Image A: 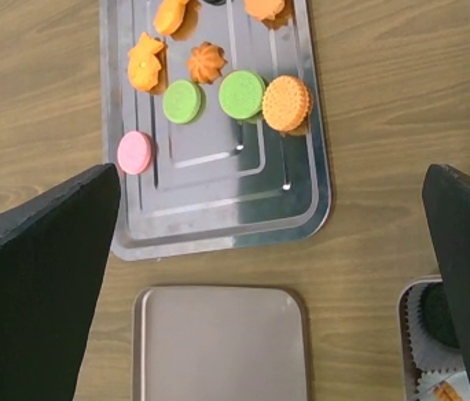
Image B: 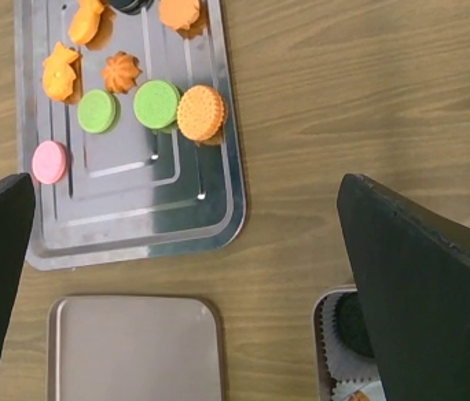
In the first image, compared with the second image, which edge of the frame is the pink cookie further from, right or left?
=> Left.
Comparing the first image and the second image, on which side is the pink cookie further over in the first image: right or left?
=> Right.
